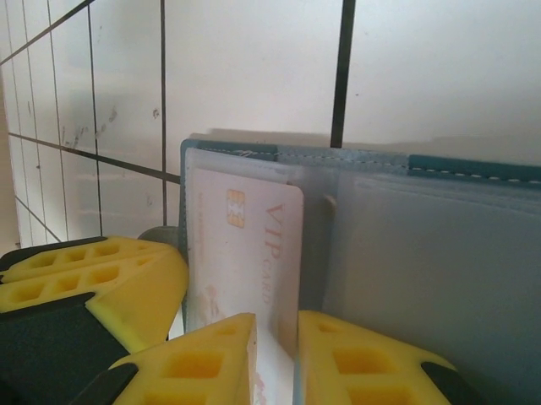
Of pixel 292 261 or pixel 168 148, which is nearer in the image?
pixel 292 261

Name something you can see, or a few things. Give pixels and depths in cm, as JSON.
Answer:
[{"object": "VIP card", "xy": [245, 245], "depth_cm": 10.3}]

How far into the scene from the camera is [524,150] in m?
0.062

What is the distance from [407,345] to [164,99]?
0.142 meters

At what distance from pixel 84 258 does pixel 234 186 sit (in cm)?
7.7

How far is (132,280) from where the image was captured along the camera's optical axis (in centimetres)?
11.3

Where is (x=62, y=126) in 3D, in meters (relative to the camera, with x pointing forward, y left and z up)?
(0.288, 0.181, 0.069)

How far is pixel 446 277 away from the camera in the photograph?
7.3cm

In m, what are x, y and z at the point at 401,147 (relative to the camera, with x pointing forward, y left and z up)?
(0.079, -0.031, 0.014)

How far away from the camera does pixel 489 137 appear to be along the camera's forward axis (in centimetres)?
6.6

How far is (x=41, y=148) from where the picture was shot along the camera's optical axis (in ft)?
1.173

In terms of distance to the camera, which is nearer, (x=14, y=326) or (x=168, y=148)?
(x=14, y=326)

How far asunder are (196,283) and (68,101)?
0.729ft

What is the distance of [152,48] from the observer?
0.159m

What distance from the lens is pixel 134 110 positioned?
181 mm

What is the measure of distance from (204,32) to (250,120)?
0.145ft

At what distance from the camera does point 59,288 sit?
0.113 metres

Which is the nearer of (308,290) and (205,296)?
(308,290)
